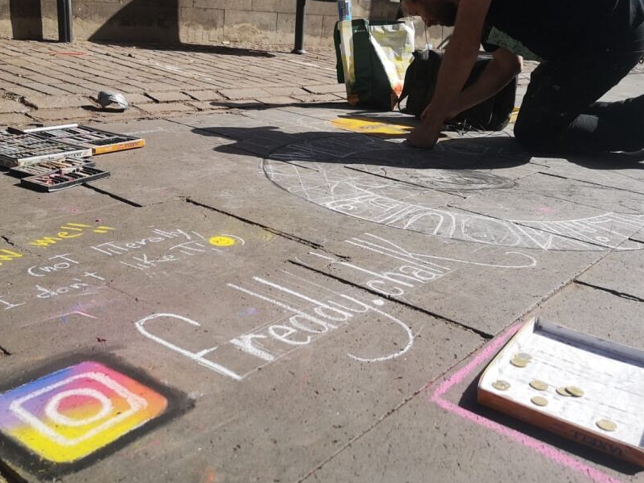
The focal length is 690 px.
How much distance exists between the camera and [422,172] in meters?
3.63

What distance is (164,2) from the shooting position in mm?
7883

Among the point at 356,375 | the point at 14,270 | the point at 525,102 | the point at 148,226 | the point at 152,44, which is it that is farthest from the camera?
the point at 152,44

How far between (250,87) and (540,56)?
263 centimetres

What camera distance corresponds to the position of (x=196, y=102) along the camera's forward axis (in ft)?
16.3

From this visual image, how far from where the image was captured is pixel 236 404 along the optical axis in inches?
59.7

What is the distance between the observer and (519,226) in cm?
286

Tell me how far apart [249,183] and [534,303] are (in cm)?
149

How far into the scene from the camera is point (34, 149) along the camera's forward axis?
3.23m

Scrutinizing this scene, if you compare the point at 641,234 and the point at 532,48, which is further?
the point at 532,48

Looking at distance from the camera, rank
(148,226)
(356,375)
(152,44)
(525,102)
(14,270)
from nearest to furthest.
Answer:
1. (356,375)
2. (14,270)
3. (148,226)
4. (525,102)
5. (152,44)

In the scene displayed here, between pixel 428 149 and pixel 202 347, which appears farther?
pixel 428 149

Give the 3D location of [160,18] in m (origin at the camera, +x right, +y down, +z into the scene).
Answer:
(-1.88, -2.59, 7.91)

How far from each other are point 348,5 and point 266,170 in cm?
270

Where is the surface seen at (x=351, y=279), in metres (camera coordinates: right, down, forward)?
(0.10, 0.12, 2.20)

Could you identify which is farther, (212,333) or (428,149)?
(428,149)

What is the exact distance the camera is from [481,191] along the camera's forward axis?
11.0ft

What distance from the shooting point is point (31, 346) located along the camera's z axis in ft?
5.47

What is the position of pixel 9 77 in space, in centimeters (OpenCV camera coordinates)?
(-231, -121, 504)

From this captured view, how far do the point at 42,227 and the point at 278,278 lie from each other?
0.91 metres

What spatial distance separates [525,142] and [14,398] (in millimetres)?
3590

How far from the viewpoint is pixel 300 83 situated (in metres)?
6.47

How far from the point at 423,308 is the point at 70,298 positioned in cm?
101
